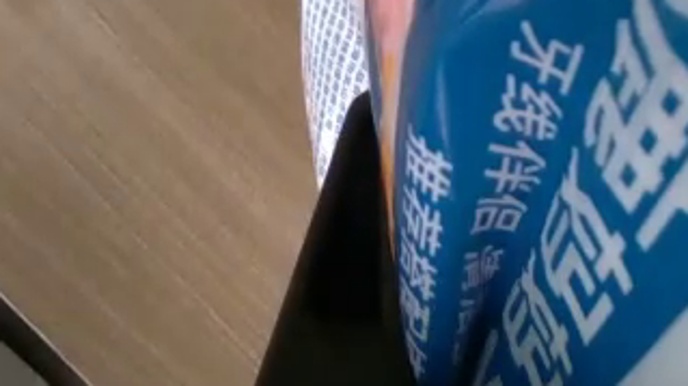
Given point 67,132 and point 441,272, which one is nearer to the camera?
point 441,272

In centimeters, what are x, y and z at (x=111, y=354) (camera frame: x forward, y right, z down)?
(36.5, -11.6, 8.1)

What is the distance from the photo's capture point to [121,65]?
0.40 metres

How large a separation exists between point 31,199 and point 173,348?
10.7cm

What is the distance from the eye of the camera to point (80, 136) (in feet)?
1.27

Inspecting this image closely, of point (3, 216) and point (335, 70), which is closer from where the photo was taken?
point (335, 70)

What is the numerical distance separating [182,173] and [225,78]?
6.3 cm

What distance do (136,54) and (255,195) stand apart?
10.6 cm

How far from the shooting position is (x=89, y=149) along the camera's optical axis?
15.20 inches

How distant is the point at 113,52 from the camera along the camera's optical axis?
0.40 meters

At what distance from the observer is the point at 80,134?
0.39 m

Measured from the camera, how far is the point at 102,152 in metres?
0.39

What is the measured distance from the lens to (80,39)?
0.40m

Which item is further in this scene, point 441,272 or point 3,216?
point 3,216

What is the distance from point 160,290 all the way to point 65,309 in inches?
1.83

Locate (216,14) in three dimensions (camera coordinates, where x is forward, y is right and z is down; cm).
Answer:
(42.2, -7.6, -10.9)

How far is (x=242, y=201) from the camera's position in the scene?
0.40 meters

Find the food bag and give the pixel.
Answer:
[684,130]
